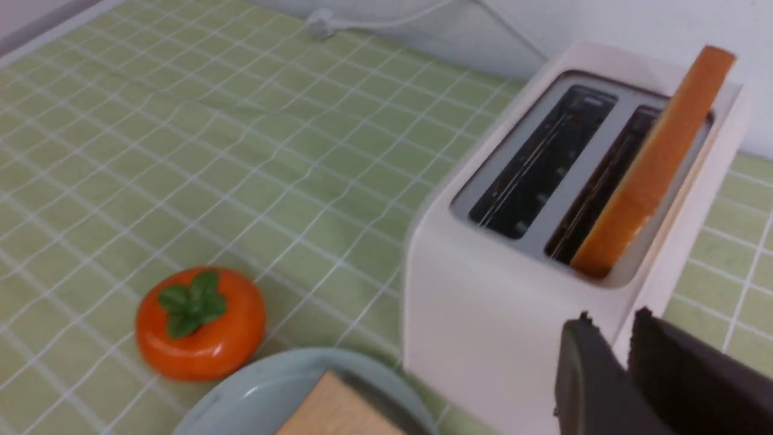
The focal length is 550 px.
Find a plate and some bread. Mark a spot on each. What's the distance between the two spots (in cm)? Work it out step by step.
Plate: at (250, 403), depth ≈ 38.3 cm
Bread: at (640, 192), depth ≈ 22.3 cm
Offset in the image plane ≈ 24.3 cm
Depth offset = 38.3 - 22.3 = 16.0 cm
Straight-line distance = √(offset in the image plane² + depth offset²) = √(24.3² + 16.0²) = 29.1 cm
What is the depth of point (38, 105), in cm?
67.9
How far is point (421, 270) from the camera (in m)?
0.273
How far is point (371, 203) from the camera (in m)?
0.517
